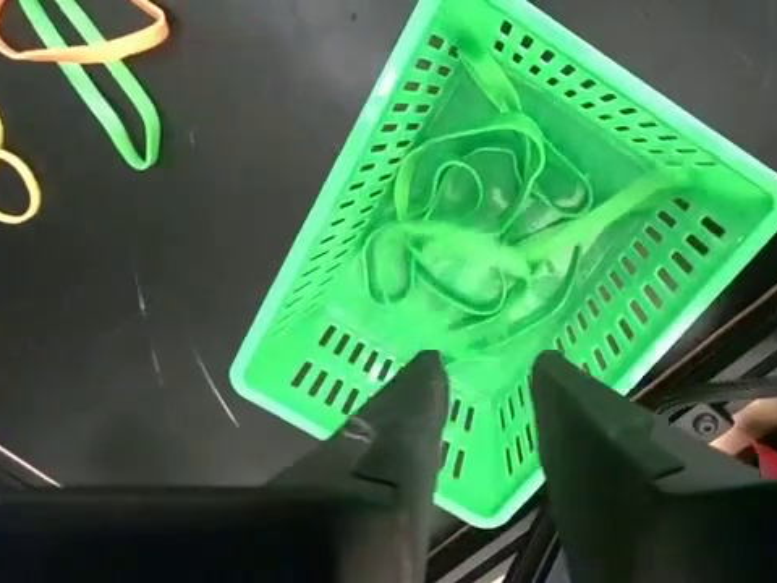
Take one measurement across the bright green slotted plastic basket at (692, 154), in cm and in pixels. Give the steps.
Real span ~ 11.1 cm
Edge pixels: (332, 169), (662, 355)
Span in pixels = sqrt((662 - 332)**2 + (355 - 169)**2) = 379 px
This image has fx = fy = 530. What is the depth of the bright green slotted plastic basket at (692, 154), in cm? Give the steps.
Distance from the camera = focal length * real span / span in pixels = 530 * 11.1 / 379 = 15.5 cm
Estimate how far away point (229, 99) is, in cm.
20.1
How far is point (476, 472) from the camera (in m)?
0.200
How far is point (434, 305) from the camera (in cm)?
21.9
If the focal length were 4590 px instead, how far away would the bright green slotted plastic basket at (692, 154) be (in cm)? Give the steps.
Distance from the camera = focal length * real span / span in pixels = 4590 * 11.1 / 379 = 134.4 cm
